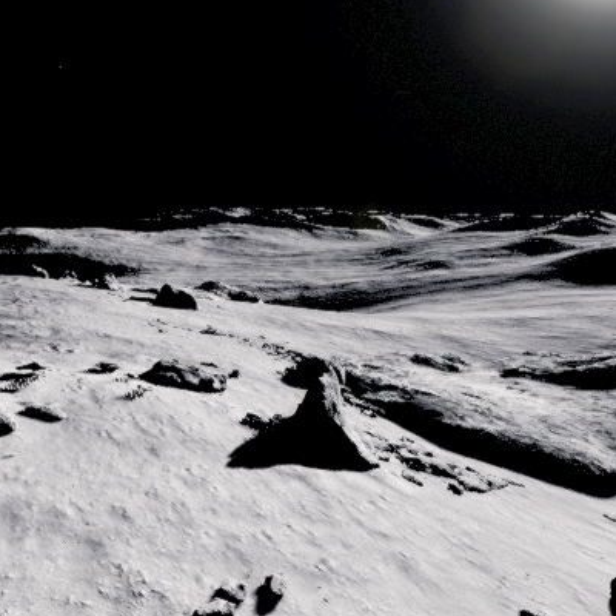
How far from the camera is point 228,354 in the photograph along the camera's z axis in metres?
35.1

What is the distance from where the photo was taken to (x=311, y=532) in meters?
11.7

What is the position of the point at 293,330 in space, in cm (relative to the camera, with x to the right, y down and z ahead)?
(-171, 274, 5723)

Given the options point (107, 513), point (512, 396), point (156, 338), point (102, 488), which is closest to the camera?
point (107, 513)

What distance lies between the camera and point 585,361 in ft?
138

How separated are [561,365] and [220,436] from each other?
35.9 m

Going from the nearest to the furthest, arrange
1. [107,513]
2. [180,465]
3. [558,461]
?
[107,513], [180,465], [558,461]

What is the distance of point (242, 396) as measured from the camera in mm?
21853

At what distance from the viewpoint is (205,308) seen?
64606 mm

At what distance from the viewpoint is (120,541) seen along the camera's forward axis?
964 centimetres

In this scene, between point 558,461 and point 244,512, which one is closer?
point 244,512

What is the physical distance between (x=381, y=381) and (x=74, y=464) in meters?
23.7

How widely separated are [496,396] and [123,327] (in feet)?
90.8

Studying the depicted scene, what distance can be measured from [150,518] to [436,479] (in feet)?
37.5

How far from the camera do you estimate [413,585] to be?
1067cm

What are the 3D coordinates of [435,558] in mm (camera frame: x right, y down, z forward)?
(3060, 6061, 11936)

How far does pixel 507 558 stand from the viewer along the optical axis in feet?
43.2

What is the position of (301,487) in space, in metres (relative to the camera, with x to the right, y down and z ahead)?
(-0.19, 5.00, 13.68)

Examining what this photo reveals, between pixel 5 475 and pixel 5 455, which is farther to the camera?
pixel 5 455

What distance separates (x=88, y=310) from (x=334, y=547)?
38.9 m

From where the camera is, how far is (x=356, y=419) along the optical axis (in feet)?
82.4

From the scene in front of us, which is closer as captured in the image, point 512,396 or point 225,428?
point 225,428

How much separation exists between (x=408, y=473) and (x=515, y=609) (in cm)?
692
